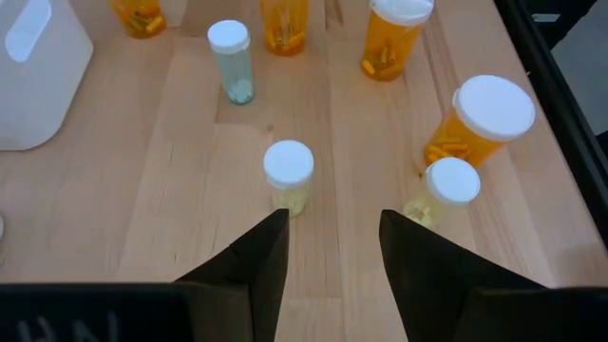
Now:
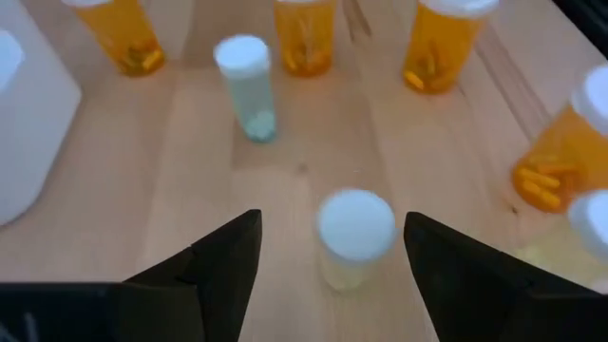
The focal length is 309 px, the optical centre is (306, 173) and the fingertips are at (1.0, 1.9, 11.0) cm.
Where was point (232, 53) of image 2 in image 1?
[220, 33]
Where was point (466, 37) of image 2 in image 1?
[408, 39]
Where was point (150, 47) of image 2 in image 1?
[154, 14]
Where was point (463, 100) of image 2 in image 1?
[403, 87]
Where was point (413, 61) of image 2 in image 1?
[370, 52]
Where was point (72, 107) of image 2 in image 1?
[86, 59]
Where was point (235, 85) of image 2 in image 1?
[221, 58]
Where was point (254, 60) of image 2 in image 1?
[237, 41]
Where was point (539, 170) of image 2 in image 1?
[442, 148]
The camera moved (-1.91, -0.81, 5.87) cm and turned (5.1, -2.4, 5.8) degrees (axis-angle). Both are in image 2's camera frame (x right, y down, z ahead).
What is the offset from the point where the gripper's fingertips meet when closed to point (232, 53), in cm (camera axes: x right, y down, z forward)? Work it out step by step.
In image 1: (220, 33)
Lens distortion: small
Without the rotation = (220, 33) rotated by (-5.1, 2.4, -5.8) degrees = (225, 74)
Disparity in y = 74 - 53 = 21 px
Pixels from centre = 74 - 173 = -99 px
Depth = (focal length * move down - pixels from centre * move ahead) / disparity = (309 * (-0.81) - (-99) * 5.87) / 21 = (-250.29 - (-581.13)) / 21 = 330.84 / 21 = 15.8 cm
Right of the camera = (x - centre x) * depth / focal length = (232 - 306) * 15.8 / 309 = -3.8 cm
Down from the camera = (y - centre y) * depth / focal length = (53 - 173) * 15.8 / 309 = -6.1 cm
Offset = (right, down, depth) - fingertips = (-3.8, -6.1, 15.8) - (1.0, 1.9, 11.0) = (-4.8, -8.0, 4.8) cm
If I closed now, would that point be between the fingertips? no
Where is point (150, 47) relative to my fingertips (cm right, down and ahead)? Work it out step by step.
In image 1: (154, 14)
Lens distortion: small
Without the rotation = (154, 14) rotated by (-5.1, 2.4, -5.8) degrees = (162, 64)
Disparity in y = 64 - 47 = 17 px
Pixels from centre = 64 - 173 = -109 px
Depth = (focal length * move down - pixels from centre * move ahead) / disparity = (309 * (-0.81) - (-109) * 5.87) / 17 = (-250.29 - (-639.83)) / 17 = 389.54 / 17 = 22.9 cm
Right of the camera ~ -11.7 cm
Down from the camera ~ -9.4 cm
Offset = (right, down, depth) - fingertips = (-11.7, -9.4, 22.9) - (1.0, 1.9, 11.0) = (-12.7, -11.3, 11.9) cm
If I closed now, would that point be between the fingertips? no
